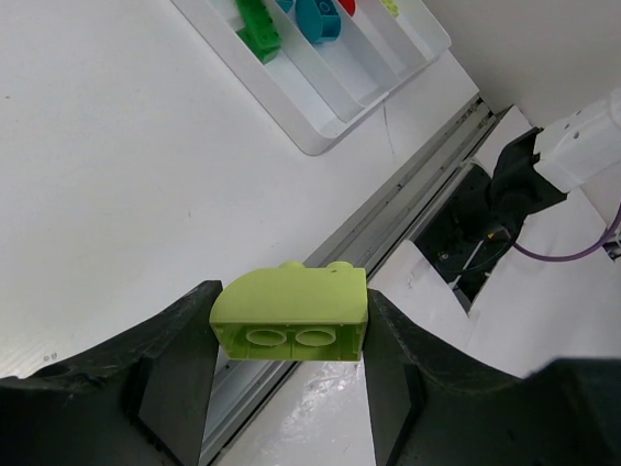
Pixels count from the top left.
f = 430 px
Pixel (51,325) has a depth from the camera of 32 cm.
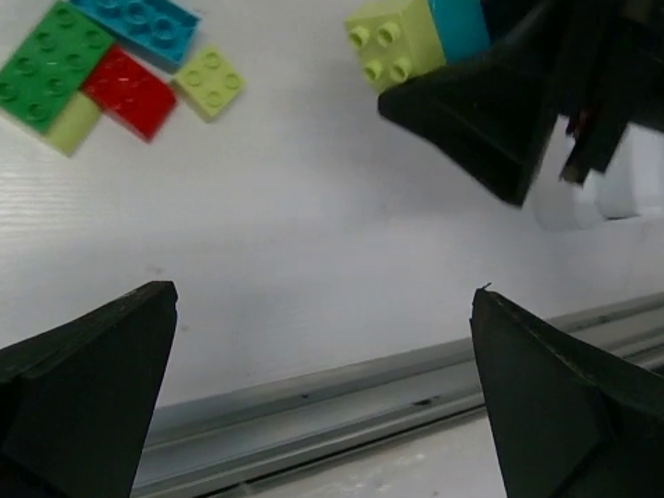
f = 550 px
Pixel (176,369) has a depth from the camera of 33 cm.
